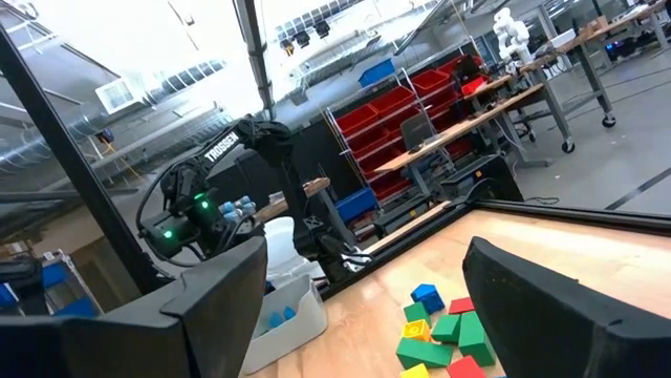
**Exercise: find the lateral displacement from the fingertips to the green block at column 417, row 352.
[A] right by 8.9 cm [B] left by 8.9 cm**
[A] right by 8.9 cm

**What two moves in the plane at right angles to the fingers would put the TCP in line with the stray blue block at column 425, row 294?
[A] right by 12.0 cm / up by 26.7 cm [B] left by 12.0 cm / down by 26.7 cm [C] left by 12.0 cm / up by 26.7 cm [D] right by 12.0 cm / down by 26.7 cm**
[D] right by 12.0 cm / down by 26.7 cm

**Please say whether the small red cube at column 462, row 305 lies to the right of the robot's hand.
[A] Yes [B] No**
[A] Yes

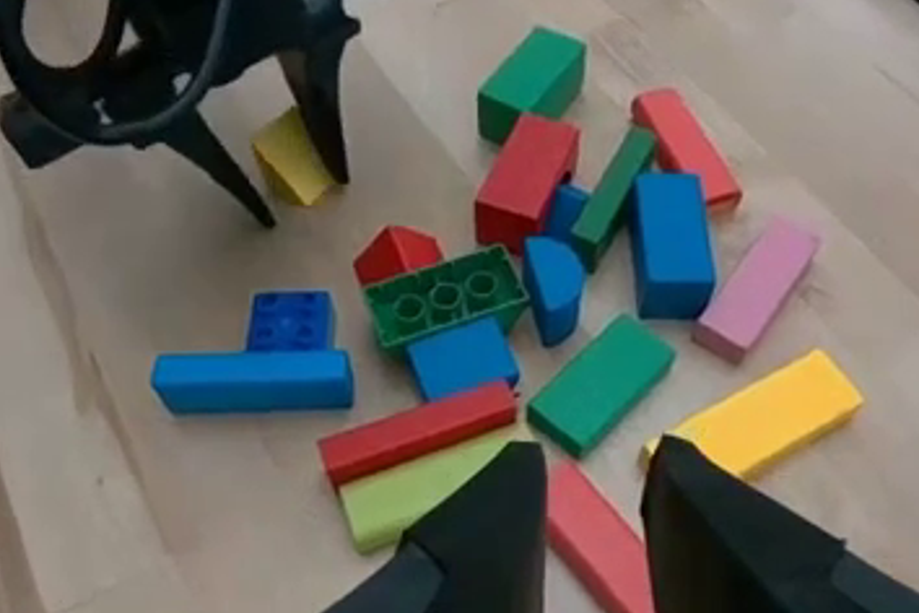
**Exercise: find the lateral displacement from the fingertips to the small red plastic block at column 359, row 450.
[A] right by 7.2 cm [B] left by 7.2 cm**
[B] left by 7.2 cm

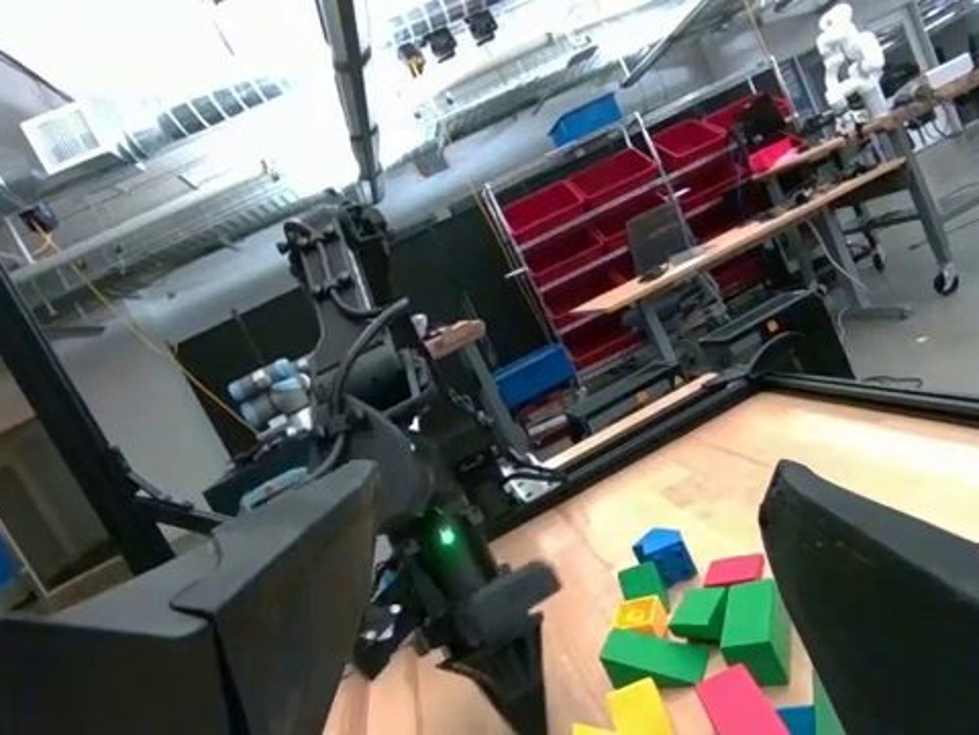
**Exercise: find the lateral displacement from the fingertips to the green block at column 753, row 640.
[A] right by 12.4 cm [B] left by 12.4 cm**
[A] right by 12.4 cm

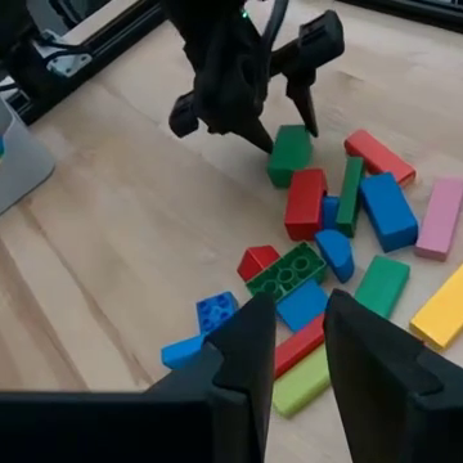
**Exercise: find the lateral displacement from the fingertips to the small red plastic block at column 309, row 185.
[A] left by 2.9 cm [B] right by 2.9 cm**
[B] right by 2.9 cm

